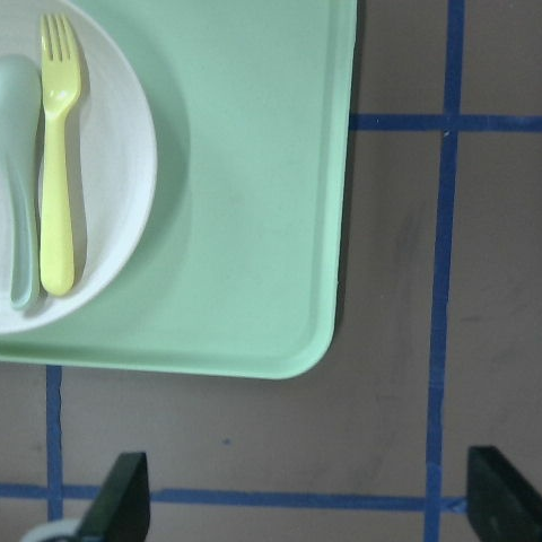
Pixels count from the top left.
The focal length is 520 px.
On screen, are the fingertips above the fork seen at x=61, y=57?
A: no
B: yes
A
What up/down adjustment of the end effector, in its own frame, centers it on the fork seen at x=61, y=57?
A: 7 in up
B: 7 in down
A
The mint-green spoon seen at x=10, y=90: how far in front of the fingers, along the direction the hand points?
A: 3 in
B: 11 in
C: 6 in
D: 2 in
C
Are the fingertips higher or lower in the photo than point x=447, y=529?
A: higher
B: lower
A
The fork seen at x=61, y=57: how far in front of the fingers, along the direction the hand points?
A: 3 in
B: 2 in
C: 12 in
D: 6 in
D
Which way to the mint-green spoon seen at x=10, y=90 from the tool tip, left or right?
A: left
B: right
A
